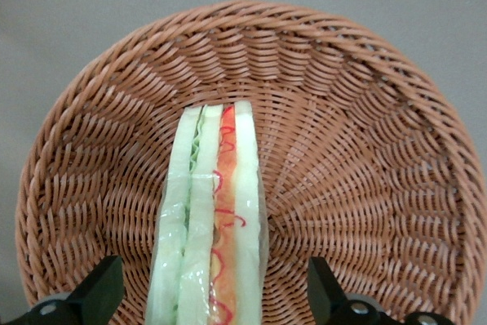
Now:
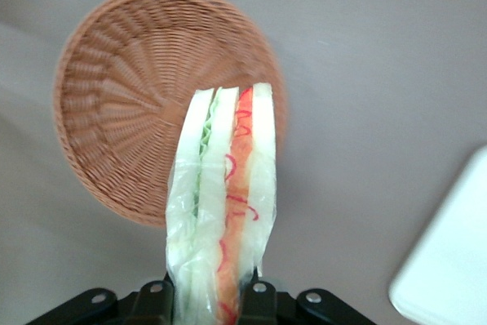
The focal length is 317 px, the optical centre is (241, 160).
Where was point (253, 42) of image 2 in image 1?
[455, 160]
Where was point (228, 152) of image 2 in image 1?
moved
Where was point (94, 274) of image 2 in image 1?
out of view
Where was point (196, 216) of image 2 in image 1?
moved
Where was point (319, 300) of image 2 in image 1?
on the gripper
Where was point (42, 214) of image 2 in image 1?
out of view
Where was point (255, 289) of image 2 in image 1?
on the gripper
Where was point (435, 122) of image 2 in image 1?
out of view
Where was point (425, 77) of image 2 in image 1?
out of view
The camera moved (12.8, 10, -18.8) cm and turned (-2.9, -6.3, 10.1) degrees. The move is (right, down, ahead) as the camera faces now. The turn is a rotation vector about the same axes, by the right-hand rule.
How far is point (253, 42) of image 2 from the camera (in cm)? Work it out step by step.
In image 1: (455, 160)
Lens distortion: small
Without the rotation = (455, 160) rotated by (2.9, 6.3, -10.1) degrees = (506, 99)
Shift in x = 506 − 253 = 253 px
Pixels from centre = 506 − 241 = 265 px
Depth = (focal length × move right − pixels from centre × move ahead) / shift = (317 × 12.8 − 265 × (-18.8)) / 253 = (4057.6 − (-4982)) / 253 = 9039.6 / 253 = 35.7 cm
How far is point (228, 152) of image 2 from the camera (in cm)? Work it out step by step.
In image 1: it moved, so can't triangulate
Depth by eye ≈ 14.0 cm
